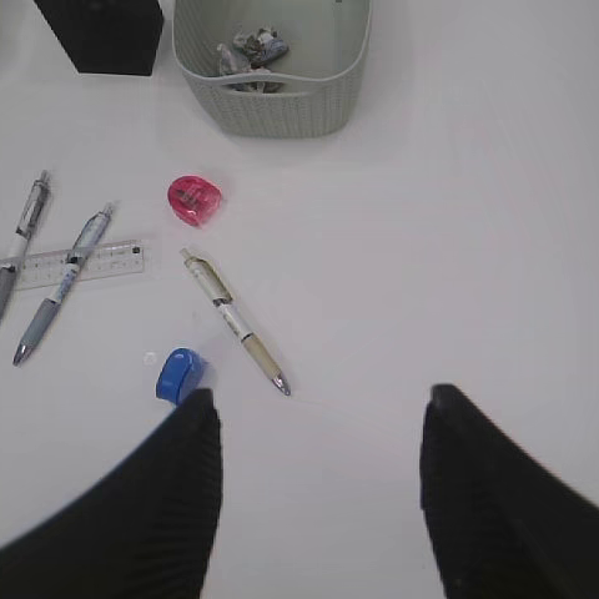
the blue sharpener @ <185, 367> sideways correction: 9 centimetres left
TCP to the pink sharpener @ <192, 196> along tool axis: 39 centimetres
the pen @ <199, 267> depth along approach from the fingertips: 35 centimetres
fingers to the blue sharpener @ <185, 367> forward along the tool axis: 27 centimetres
the pink sharpener @ <192, 196> lateral offset from jaws: 10 centimetres left
